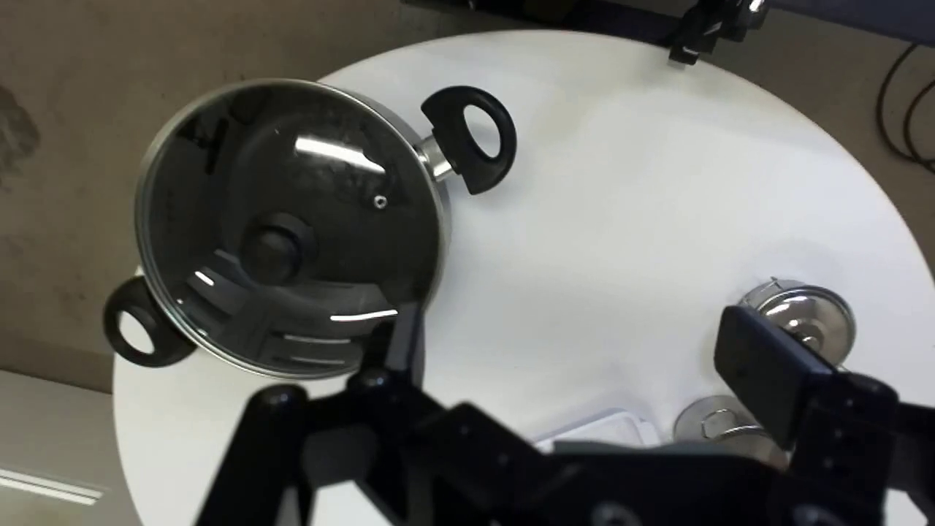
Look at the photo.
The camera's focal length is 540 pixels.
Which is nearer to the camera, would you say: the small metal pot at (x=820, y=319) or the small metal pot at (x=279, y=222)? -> small metal pot at (x=279, y=222)
